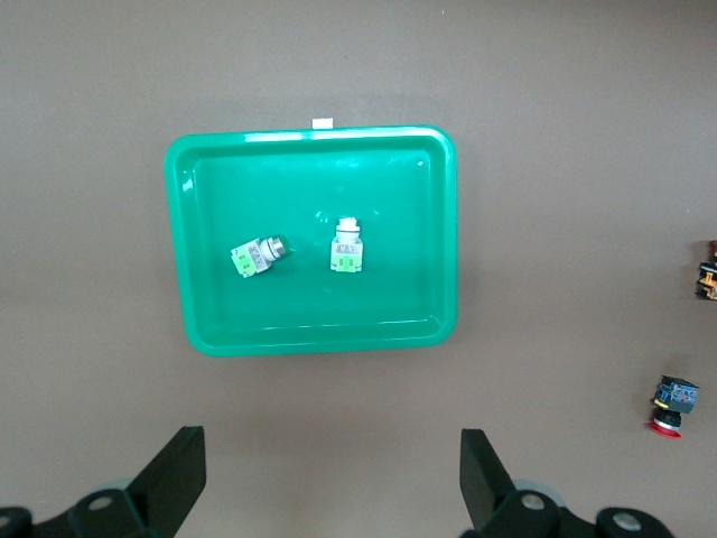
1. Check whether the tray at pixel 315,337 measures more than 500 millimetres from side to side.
No
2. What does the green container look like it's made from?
Shiny plastic
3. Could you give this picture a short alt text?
Two small switch-like parts in a green tray
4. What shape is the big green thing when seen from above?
Rectangle with rounded corners
